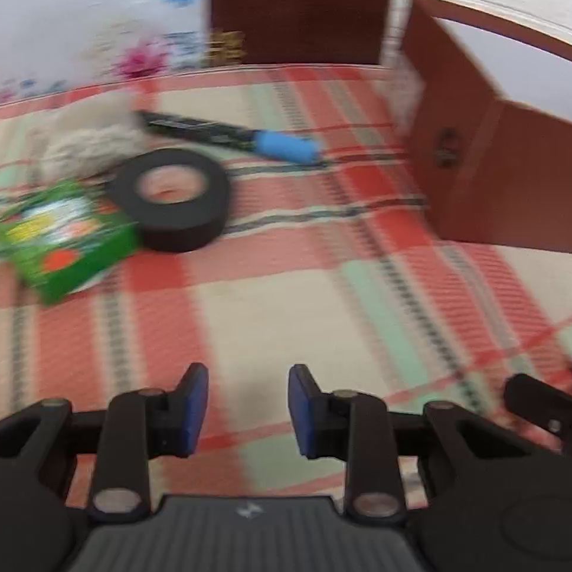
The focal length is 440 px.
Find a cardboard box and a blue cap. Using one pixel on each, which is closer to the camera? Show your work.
Cardboard box: at (534, 143), depth ≈ 18.8 cm
Blue cap: at (281, 146), depth ≈ 28.8 cm
Compare the depths: 18.8 < 28.8
Closer: cardboard box
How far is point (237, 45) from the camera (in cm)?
39.6
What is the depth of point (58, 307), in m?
0.20
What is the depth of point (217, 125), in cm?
29.3
